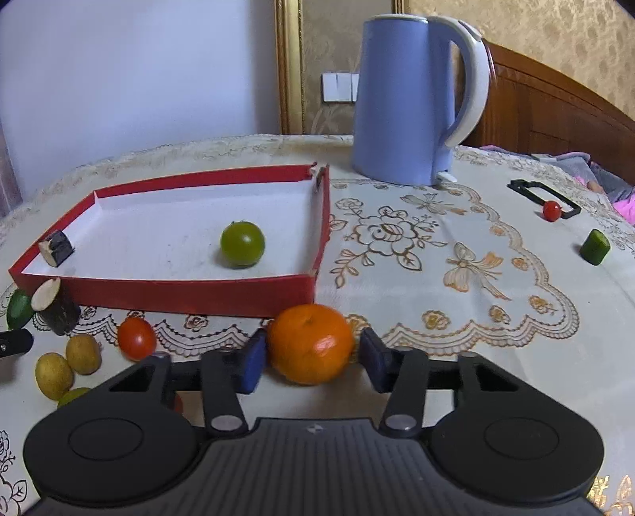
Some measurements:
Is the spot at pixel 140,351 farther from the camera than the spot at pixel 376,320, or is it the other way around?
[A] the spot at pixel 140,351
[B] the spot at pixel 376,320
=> B
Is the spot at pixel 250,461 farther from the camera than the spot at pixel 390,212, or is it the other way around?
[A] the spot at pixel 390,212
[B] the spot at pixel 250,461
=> A
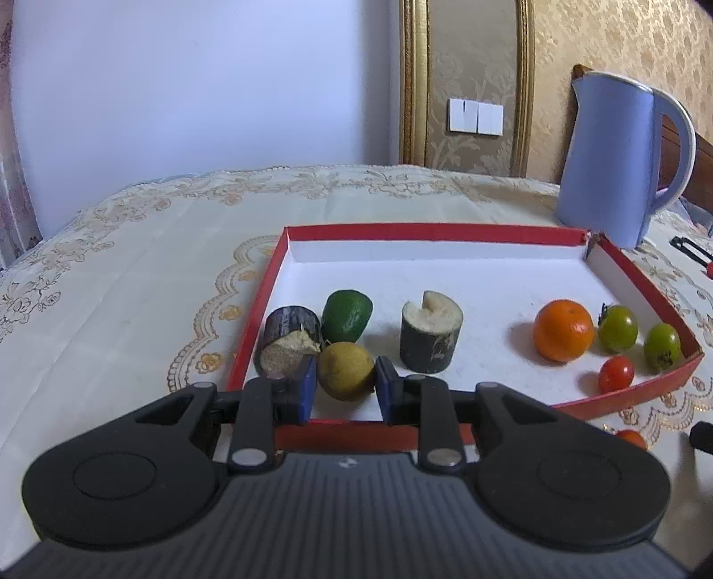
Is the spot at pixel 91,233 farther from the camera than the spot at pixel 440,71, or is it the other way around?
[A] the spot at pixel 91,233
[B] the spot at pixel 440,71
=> B
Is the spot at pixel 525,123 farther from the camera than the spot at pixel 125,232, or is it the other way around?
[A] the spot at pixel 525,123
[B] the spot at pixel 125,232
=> A
